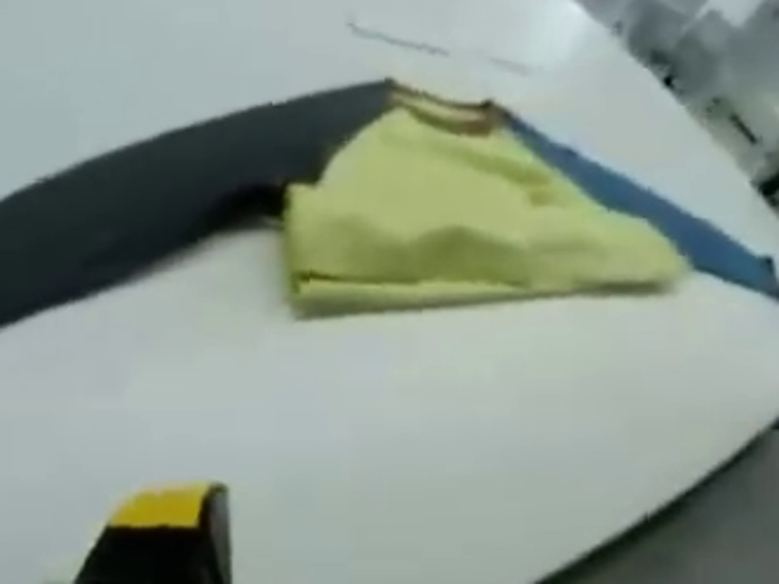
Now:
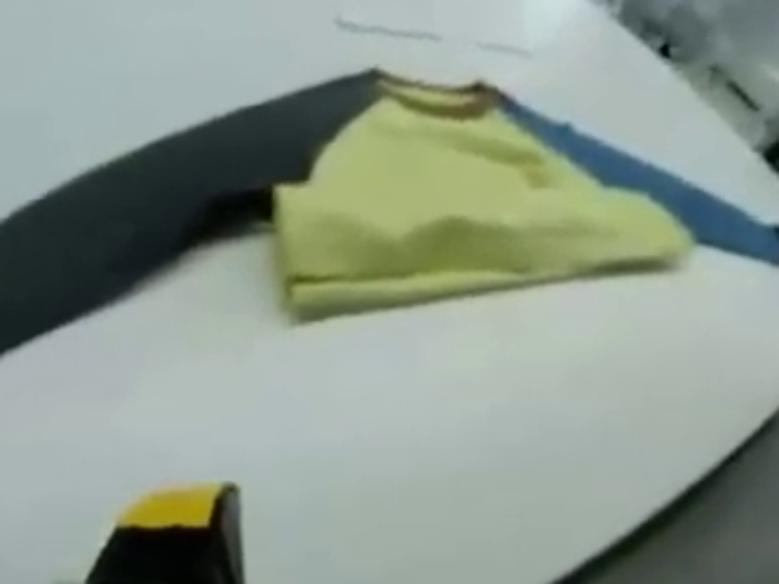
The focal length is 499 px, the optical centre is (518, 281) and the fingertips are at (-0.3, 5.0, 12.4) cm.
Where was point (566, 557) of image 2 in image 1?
[549, 560]
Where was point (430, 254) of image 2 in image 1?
[434, 262]
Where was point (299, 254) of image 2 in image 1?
[308, 253]
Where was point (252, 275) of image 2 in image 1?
[260, 269]
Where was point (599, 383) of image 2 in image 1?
[590, 396]
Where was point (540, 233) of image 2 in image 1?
[541, 249]
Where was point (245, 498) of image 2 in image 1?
[233, 498]
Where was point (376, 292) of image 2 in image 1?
[380, 294]
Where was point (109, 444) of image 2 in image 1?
[107, 423]
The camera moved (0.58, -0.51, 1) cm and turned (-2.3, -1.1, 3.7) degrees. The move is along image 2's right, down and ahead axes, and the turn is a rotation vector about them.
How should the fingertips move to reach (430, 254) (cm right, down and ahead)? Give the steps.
Match in image 1: (434, 262)
Lens distortion: small
With the camera's turn undone = (434, 262) rotated by (2.3, 1.1, -3.7) degrees = (442, 247)
Disparity in x = 442 − 430 = 12 px
Pixels from centre = 442 − 518 = -76 px
Depth = (focal length × move right − pixels from centre × move ahead) / disparity = (499 × 0.58 − (-76) × 1) / 12 = (289.42 − (-76)) / 12 = 365.42 / 12 = 30.5 cm
Right of the camera = (x − centre x) × depth / focal length = (430 − 518) × 30.5 / 499 = -5.4 cm
Down from the camera = (y − centre y) × depth / focal length = (254 − 281) × 30.5 / 499 = -1.7 cm
From the fingertips = (right, down, depth) − fingertips = (-5.4, -1.7, 30.5) − (-0.3, 5.0, 12.4) = (-5.1, -6.7, 18.1) cm
If I closed now, would that point be between the fingertips? no
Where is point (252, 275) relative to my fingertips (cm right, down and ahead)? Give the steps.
Match in image 1: (260, 269)
Lens distortion: too large to triangulate
Estimated depth ≈ 26.4 cm
Right of the camera ≈ -15.7 cm
Down from the camera ≈ -0.3 cm
From the fingertips = (right, down, depth) − fingertips = (-15.7, -0.3, 26.4) − (-0.3, 5.0, 12.4) = (-15.4, -5.3, 14.0) cm
If I closed now, would that point be between the fingertips? no
